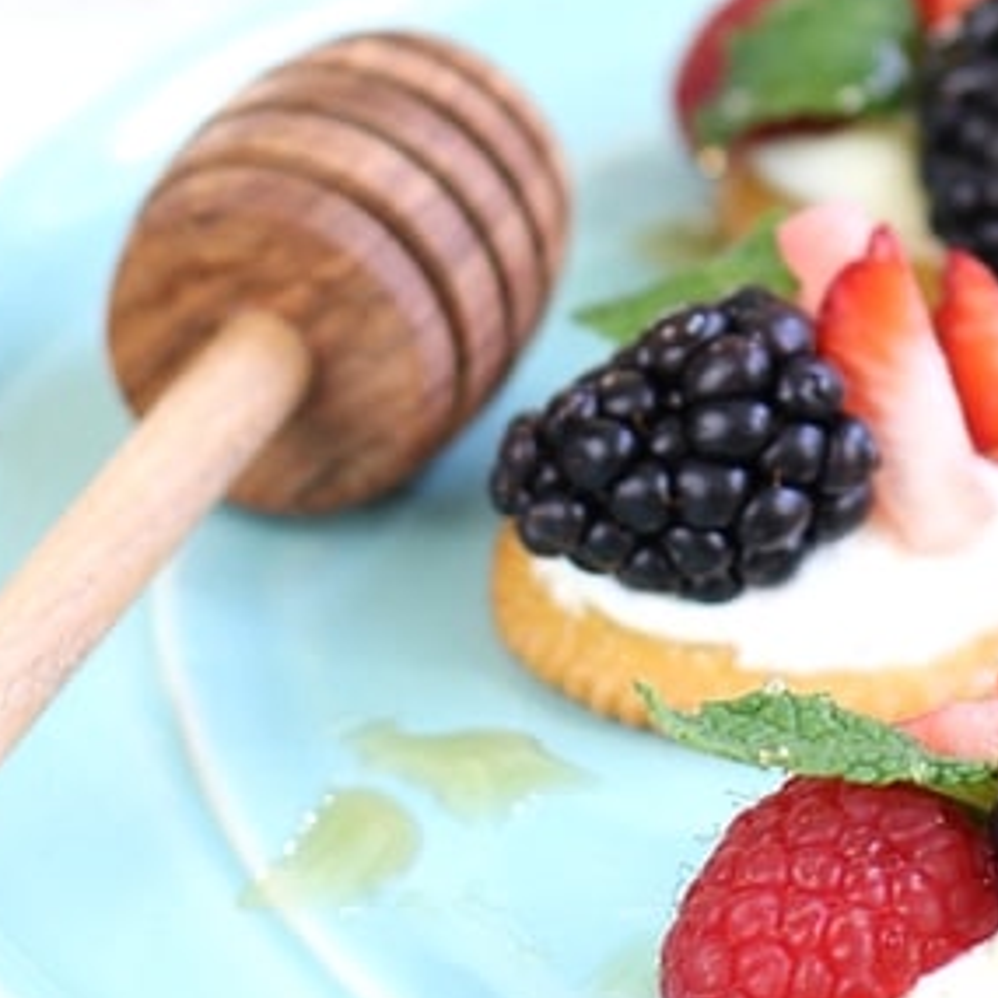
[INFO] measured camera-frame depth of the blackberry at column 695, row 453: 58.0 centimetres
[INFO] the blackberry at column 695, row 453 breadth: 2.0 centimetres
